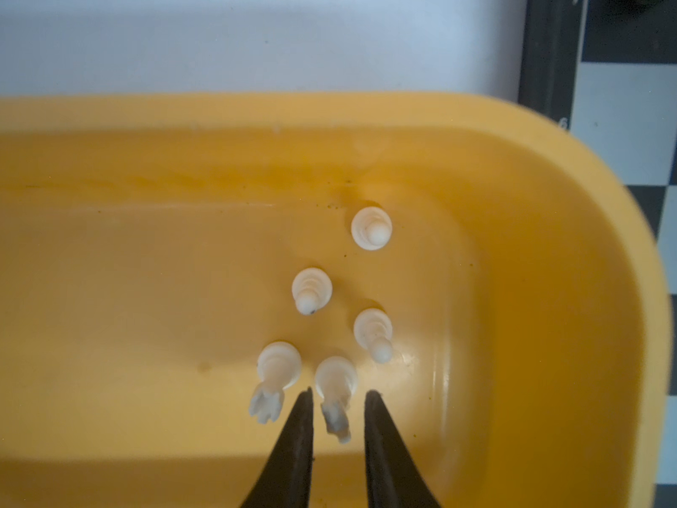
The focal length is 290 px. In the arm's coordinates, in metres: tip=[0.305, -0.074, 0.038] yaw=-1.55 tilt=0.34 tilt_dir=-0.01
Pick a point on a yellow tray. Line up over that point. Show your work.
Yellow tray: at (133, 219)
Going straight down, the gripper lands at: (337, 411)
Gap right in the picture ~ -0.080 m
Gap up in the picture ~ 0.059 m
Picture right, in the arm's axes = (cos(yaw), sin(yaw)) = (cos(-1.55), sin(-1.55)) = (0.021, -1.000)
Picture up, in the arm's axes = (-sin(yaw), cos(yaw)) = (1.000, 0.021)
Move = gap right * picture right + gap up * picture up = -0.080 * (0.021, -1.000) + 0.059 * (1.000, 0.021) = (0.057, 0.081) m
Target = tip + move = (0.305, -0.074) + (0.057, 0.081) = (0.362, 0.007) m
Length of the move = sqrt(0.057**2 + 0.081**2) = 0.099 m
Lined up to begin with (within 0.02 m)? 0.099 >= 0.02, so no
